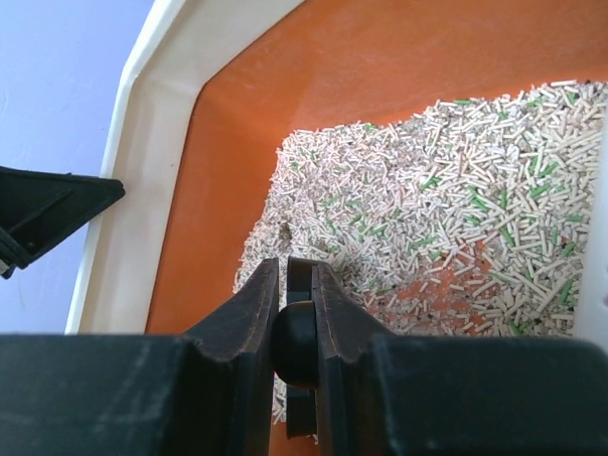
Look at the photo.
<question>Pixel (x=98, y=80) — depth, in cm? Digits only.</question>
<answer>66.8</answer>
<question>Find the depth of pixel (x=94, y=219). (Unit: cm) Digits only.</question>
<answer>30.0</answer>
<question>Estimate the camera's range to pixel (x=236, y=43). (Unit: cm) Digits only.</question>
<answer>23.5</answer>
<question>Camera-to-pixel (x=522, y=328) range, in cm? Digits only.</question>
<answer>17.5</answer>
